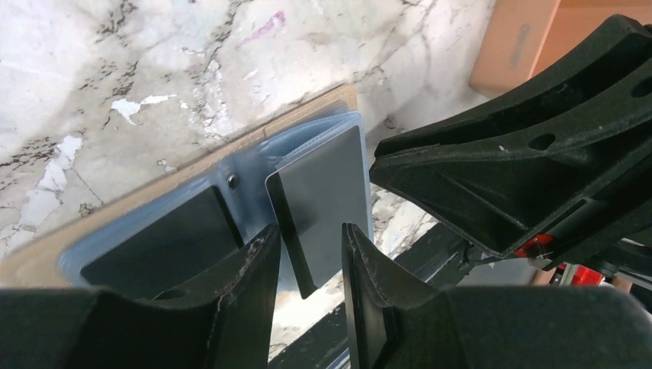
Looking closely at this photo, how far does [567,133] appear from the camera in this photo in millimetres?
124

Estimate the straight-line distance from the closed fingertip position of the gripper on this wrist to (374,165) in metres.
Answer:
0.050

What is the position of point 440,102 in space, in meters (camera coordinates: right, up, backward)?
(0.082, 0.063, -0.245)

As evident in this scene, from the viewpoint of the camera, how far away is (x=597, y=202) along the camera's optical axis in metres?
0.135

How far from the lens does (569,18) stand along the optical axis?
259 mm

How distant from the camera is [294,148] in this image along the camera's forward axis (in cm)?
15.9

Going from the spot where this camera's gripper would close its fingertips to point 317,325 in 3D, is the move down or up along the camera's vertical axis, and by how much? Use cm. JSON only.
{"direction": "down", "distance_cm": 8.0}

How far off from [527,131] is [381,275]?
0.318 ft

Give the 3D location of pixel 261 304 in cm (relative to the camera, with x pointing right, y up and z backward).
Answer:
(-2.0, -3.5, -10.1)

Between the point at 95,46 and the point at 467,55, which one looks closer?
the point at 95,46

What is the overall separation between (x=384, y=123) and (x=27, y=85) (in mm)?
167

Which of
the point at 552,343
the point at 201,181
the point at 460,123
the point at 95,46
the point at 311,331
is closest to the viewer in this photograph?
the point at 552,343

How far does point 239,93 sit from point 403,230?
184 mm

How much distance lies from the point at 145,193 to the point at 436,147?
129 millimetres

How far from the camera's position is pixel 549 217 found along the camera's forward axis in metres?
0.142

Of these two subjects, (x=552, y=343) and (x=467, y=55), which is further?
(x=467, y=55)

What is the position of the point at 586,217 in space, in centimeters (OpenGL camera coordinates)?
(11.1, -1.3, -14.2)

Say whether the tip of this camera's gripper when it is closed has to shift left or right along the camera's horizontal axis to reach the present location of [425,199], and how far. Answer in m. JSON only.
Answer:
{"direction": "right", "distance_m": 0.058}

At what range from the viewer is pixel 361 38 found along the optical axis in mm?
173

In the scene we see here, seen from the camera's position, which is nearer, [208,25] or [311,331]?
[208,25]

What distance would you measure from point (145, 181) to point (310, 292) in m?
0.101

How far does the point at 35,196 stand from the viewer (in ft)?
0.344

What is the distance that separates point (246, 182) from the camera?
6.00 inches

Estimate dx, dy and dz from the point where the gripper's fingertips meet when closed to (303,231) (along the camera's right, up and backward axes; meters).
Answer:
(-0.005, -0.002, -0.013)

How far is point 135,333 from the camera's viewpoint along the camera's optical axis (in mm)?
40

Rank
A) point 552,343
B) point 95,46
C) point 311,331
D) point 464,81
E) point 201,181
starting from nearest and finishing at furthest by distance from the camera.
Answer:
1. point 552,343
2. point 95,46
3. point 201,181
4. point 311,331
5. point 464,81
